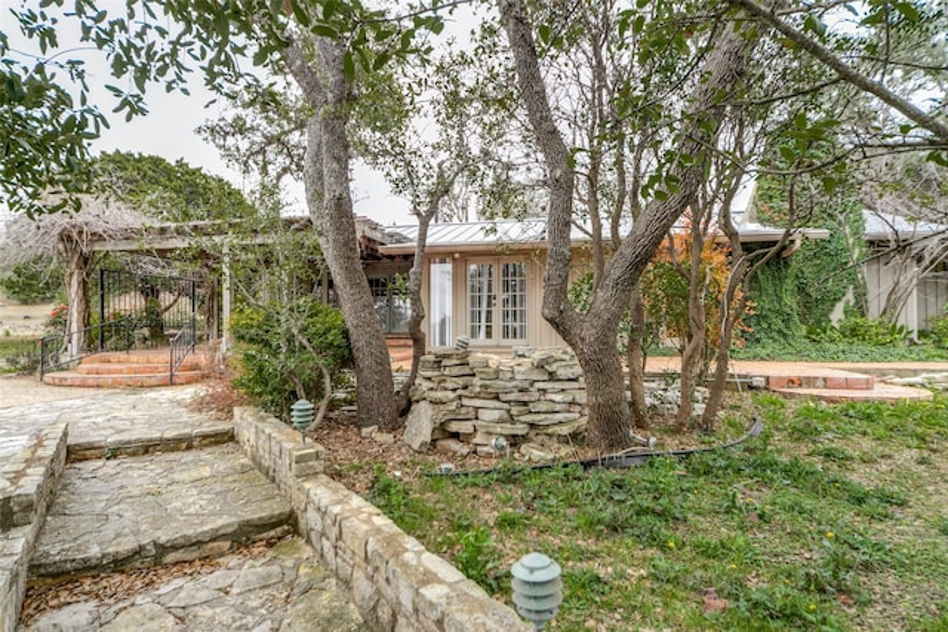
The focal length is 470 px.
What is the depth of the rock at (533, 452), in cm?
451.6
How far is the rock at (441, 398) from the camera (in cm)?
499.6
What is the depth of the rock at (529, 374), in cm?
485.2
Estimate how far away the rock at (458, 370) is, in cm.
503.5
